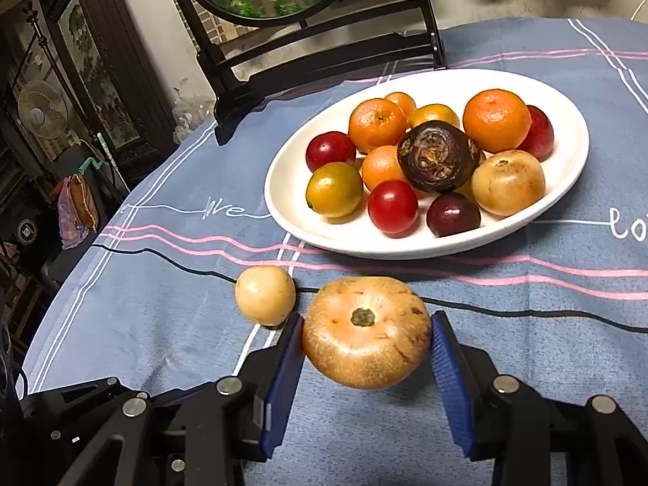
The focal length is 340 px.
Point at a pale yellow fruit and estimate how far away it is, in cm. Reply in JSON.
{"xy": [264, 288], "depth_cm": 19.3}
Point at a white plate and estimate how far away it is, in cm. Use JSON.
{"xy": [565, 171], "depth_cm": 18.1}
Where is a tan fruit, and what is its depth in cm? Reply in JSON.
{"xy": [510, 181], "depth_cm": 17.2}
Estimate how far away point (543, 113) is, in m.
0.208
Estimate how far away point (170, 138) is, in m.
1.344
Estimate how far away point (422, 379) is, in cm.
15.4
